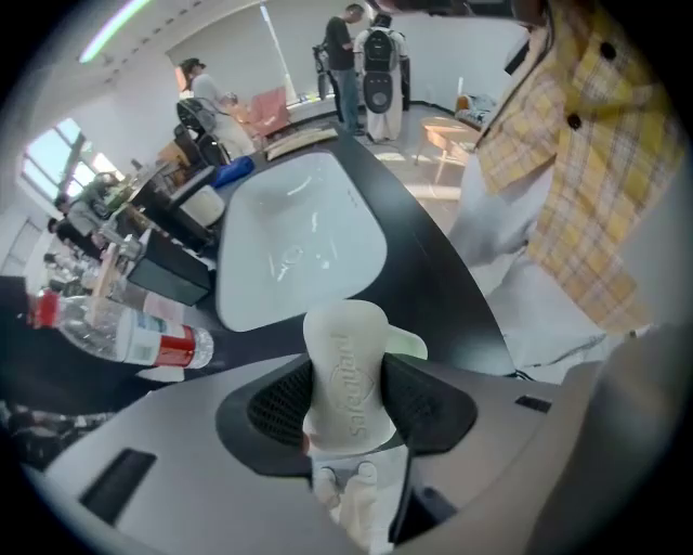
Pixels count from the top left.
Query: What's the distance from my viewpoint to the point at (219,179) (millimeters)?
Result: 404 millimeters
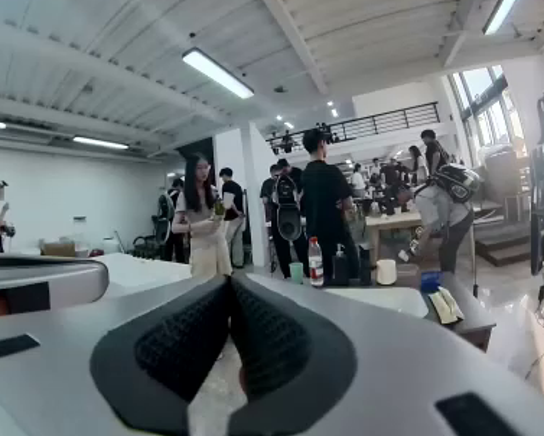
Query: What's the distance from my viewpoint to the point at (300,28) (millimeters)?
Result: 1781 millimeters
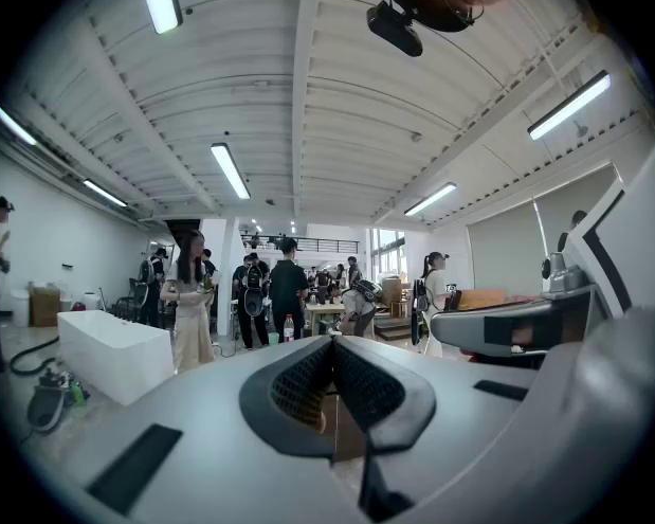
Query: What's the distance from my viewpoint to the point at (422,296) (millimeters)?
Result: 1904 millimeters
